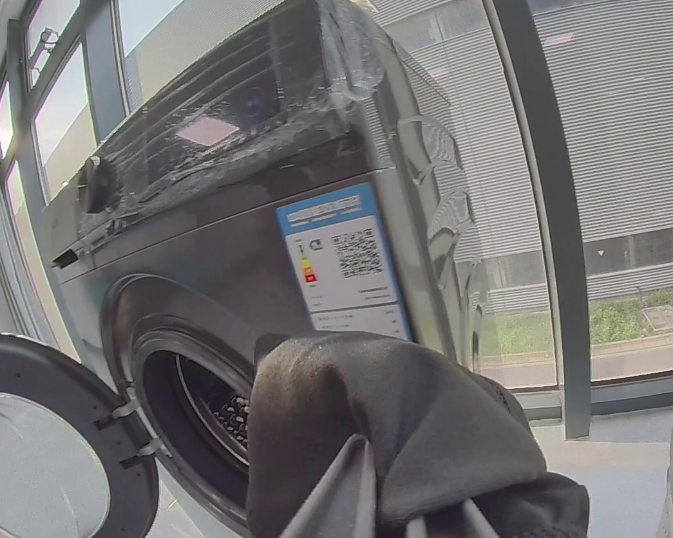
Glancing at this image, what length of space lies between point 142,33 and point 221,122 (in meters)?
1.515

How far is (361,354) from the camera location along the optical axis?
9.2 cm

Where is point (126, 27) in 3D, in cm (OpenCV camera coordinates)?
(-100.0, -108.3, 119.5)

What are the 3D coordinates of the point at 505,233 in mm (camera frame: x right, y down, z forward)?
(392, -83, 712)

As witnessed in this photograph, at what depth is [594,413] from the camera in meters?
0.691

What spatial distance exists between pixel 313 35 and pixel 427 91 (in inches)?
8.80

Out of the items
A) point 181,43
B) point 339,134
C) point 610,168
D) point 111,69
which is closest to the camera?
point 339,134

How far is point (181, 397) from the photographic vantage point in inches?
20.08

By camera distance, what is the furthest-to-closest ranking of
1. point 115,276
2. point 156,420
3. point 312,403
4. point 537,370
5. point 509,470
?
point 537,370 → point 156,420 → point 115,276 → point 312,403 → point 509,470

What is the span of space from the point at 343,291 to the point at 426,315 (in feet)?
0.177

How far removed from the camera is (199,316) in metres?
0.301

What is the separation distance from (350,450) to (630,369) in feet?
3.244

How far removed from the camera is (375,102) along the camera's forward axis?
0.600ft

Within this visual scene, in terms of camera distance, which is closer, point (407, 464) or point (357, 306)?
point (407, 464)

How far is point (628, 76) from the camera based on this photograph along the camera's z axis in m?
0.475

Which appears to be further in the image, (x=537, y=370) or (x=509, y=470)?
(x=537, y=370)

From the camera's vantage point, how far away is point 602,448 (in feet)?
1.959

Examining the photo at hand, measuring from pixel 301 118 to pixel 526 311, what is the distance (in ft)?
2.524

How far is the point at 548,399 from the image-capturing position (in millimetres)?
769

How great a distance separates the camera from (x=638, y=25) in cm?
42.7

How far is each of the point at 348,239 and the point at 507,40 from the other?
61.5 cm

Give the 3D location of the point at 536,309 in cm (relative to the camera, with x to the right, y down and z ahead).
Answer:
(48.4, 10.4, 72.6)
